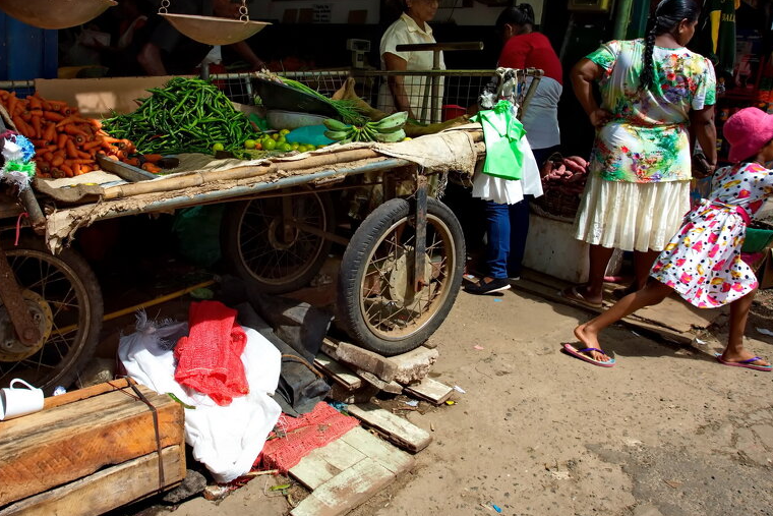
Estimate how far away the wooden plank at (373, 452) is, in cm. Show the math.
Endpoints: (348, 431), (410, 468)
True span ≈ 33.4 cm
Span in the image = √((410 - 348)² + (468 - 431)²) = 72 px
Focal length ≈ 620 px
Distance from the camera = focal length × true span / span in the image = 620 × 33.4 / 72 = 287.6 cm
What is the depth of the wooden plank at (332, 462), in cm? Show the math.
Endpoints: (297, 480), (352, 445)
True span ≈ 29.0 cm
Span in the image = √((352 - 297)² + (480 - 445)²) = 65 px
Distance from the camera = focal length × true span / span in the image = 620 × 29.0 / 65 = 276.6 cm
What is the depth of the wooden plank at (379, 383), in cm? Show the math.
Endpoints: (354, 372), (403, 389)
True span ≈ 26.8 cm
Span in the image = √((403 - 354)² + (389 - 372)²) = 52 px
Distance from the camera = focal length × true span / span in the image = 620 × 26.8 / 52 = 319.5 cm
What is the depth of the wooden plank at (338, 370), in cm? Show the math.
Endpoints: (314, 357), (361, 387)
True span ≈ 29.9 cm
Span in the image = √((361 - 314)² + (387 - 357)²) = 56 px
Distance from the camera = focal length × true span / span in the image = 620 × 29.9 / 56 = 331.0 cm
